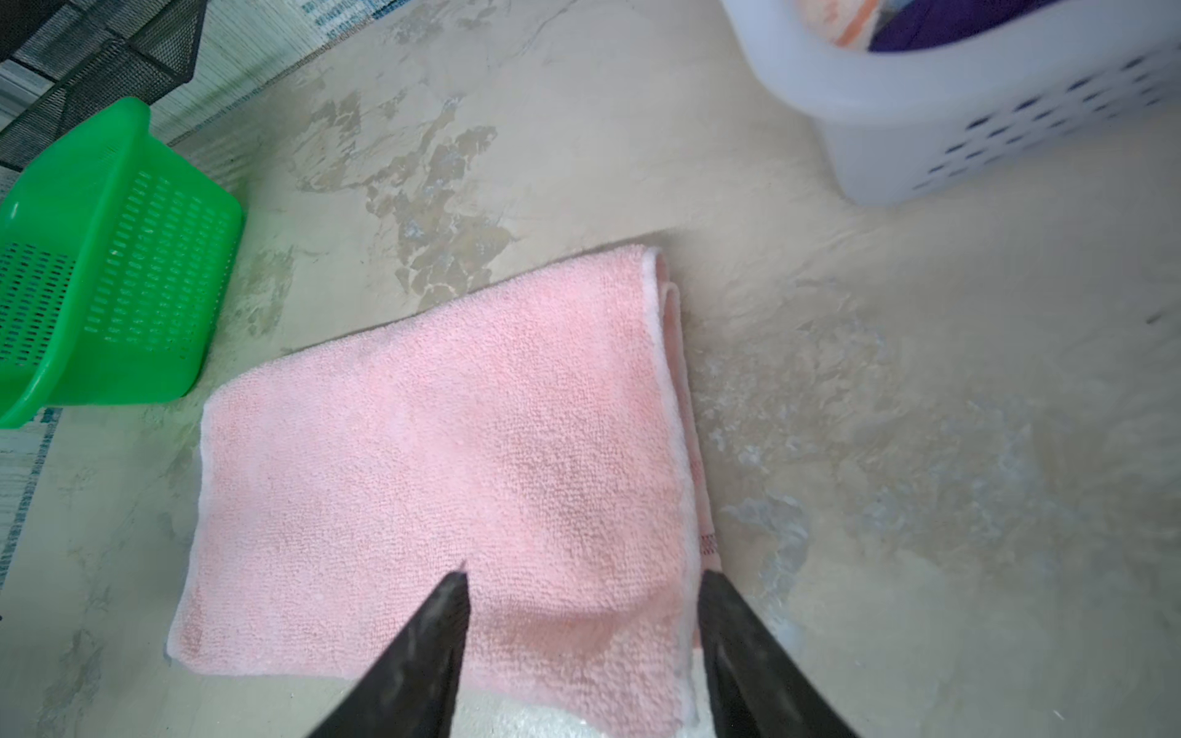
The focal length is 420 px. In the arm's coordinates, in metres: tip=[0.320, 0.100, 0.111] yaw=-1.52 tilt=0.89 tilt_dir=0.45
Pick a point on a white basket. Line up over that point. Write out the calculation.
White basket: pixel (920, 116)
Where the gripper would land: (661, 566)
Offset right in the picture ≈ 0.080 m
Offset up in the picture ≈ 0.087 m
Picture right, in the arm's axes = (cos(yaw), sin(yaw)) = (cos(-1.52), sin(-1.52)) = (0.051, -0.999)
Picture up, in the arm's axes = (-sin(yaw), cos(yaw)) = (0.999, 0.051)
Move = offset right * picture right + offset up * picture up = 0.080 * (0.051, -0.999) + 0.087 * (0.999, 0.051) = (0.091, -0.075) m
New position = tip + move = (0.320, 0.100) + (0.091, -0.075) = (0.411, 0.025) m
Distance to move = sqrt(0.091^2 + (-0.075)^2) = 0.118 m
Lined up before moving (within 0.02 m)? 0.118 >= 0.02, so no
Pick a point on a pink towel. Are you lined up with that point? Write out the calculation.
Pink towel: pixel (481, 436)
Where the gripper would land: (661, 566)
Offset right in the picture ≈ -0.086 m
Offset up in the picture ≈ 0.051 m
Picture right, in the arm's axes = (cos(yaw), sin(yaw)) = (cos(-1.52), sin(-1.52)) = (0.051, -0.999)
Picture up, in the arm's axes = (-sin(yaw), cos(yaw)) = (0.999, 0.051)
Move = offset right * picture right + offset up * picture up = -0.086 * (0.051, -0.999) + 0.051 * (0.999, 0.051) = (0.047, 0.089) m
New position = tip + move = (0.320, 0.100) + (0.047, 0.089) = (0.367, 0.189) m
Distance to move = sqrt(0.047^2 + 0.089^2) = 0.101 m
Lined up (within 0.02 m)? 0.101 >= 0.02, so no
